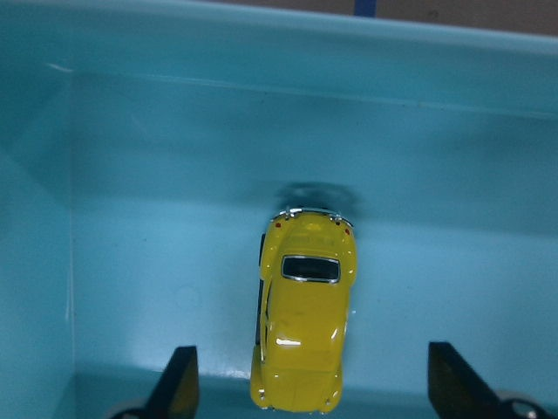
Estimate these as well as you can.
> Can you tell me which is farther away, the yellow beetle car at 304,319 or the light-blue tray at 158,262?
the light-blue tray
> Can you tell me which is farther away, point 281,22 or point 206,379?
point 206,379
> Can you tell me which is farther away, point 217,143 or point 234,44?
point 217,143
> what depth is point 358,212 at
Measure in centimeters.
20.6 cm
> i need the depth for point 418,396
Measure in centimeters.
22.6 cm
